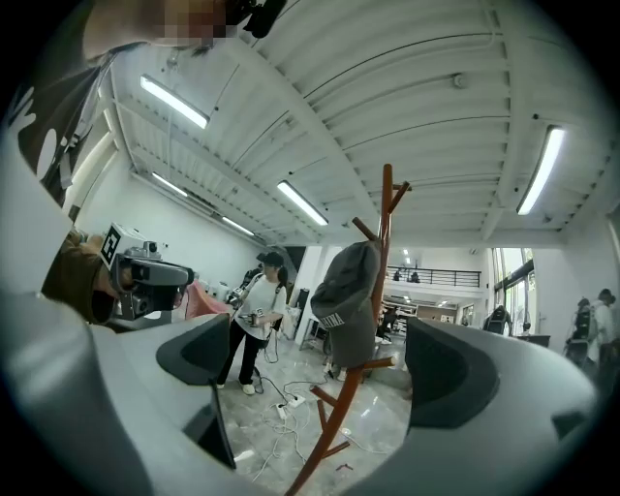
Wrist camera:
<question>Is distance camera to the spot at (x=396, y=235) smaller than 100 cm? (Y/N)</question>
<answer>N.</answer>
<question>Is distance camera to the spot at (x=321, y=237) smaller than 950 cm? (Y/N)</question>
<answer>Y.</answer>
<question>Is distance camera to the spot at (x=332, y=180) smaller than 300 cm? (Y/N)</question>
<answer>Y.</answer>
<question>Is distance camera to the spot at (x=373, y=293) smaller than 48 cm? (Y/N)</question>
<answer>Y.</answer>
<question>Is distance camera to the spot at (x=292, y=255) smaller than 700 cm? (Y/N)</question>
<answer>Y.</answer>
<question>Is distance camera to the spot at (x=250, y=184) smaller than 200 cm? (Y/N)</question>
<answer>N.</answer>
